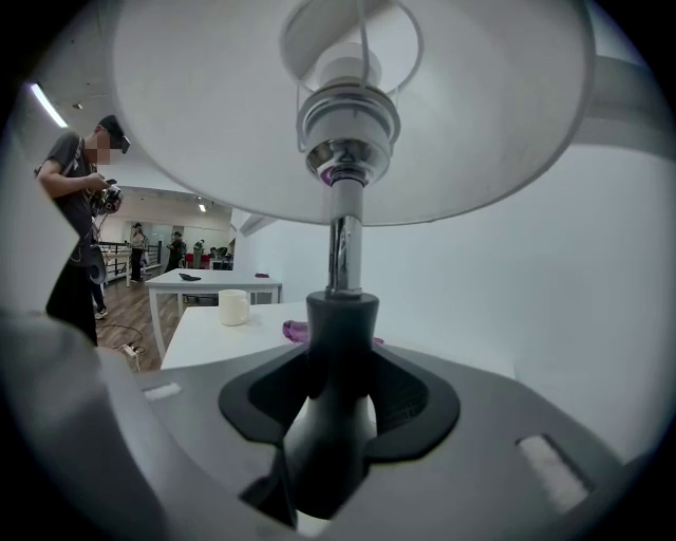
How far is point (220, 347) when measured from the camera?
0.275m

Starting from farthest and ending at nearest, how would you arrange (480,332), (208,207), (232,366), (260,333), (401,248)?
(208,207) → (401,248) → (260,333) → (480,332) → (232,366)

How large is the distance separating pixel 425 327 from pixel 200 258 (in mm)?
5474

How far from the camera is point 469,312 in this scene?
308 millimetres

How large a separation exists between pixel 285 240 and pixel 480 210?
1.195 metres

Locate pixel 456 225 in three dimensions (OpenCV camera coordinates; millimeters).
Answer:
(289, -102, 342)

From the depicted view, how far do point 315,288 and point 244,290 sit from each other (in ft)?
1.984

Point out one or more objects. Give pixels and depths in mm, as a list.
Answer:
- cream cup (233, 306): 374 mm
- chrome stem (340, 243): 76 mm

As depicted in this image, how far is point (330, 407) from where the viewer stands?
0.076m

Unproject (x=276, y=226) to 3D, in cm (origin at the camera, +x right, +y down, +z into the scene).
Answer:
(-63.0, -38.0, 143.4)

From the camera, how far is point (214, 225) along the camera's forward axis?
3.951m

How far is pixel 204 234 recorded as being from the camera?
3783mm

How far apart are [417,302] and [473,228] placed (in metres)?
0.241

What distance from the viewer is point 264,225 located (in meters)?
1.777

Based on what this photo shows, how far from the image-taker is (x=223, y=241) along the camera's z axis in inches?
164.52

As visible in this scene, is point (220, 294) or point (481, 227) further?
point (220, 294)

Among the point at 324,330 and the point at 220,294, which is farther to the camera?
the point at 220,294

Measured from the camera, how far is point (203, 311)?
0.429 m
